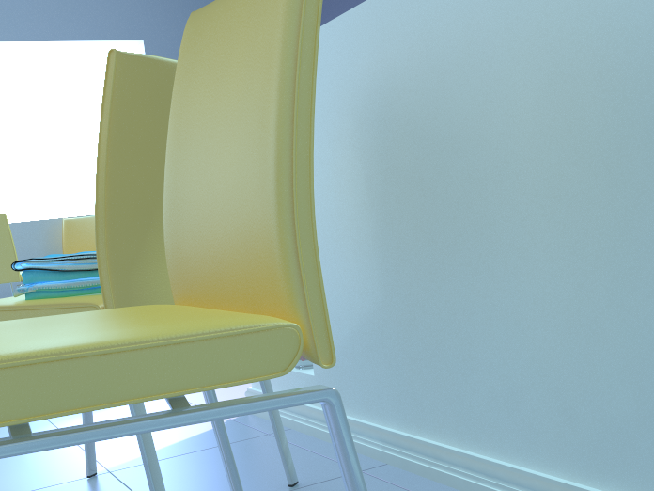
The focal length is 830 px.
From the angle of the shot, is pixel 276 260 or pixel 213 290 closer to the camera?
pixel 276 260

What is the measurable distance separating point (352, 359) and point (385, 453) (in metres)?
0.19

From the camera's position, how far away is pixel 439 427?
1.36 meters

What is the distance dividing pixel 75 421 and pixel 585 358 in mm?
1516

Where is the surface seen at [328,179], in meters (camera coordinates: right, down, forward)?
(0.00, -0.13, 1.59)

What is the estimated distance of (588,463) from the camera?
3.54 ft

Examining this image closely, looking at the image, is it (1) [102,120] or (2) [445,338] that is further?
(2) [445,338]

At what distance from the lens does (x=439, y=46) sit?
125cm

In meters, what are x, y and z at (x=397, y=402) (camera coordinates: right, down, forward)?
(0.12, 0.28, 1.46)

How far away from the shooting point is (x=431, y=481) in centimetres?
137

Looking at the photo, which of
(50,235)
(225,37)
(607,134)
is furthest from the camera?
(50,235)

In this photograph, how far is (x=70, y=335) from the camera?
656 millimetres

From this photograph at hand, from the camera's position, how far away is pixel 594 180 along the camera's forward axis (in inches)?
40.2

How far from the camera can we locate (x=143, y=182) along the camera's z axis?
1.16m

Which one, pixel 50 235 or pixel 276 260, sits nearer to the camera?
pixel 276 260

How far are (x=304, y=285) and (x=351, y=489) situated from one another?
17 centimetres

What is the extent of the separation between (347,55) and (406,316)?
0.47 metres

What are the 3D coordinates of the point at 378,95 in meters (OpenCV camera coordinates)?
(0.08, -0.25, 1.41)

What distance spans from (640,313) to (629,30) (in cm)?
32

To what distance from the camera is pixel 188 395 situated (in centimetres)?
236

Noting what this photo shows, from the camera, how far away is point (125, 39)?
621cm

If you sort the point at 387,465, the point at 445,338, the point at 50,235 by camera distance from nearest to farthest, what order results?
1. the point at 445,338
2. the point at 387,465
3. the point at 50,235

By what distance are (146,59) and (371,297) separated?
0.60 metres
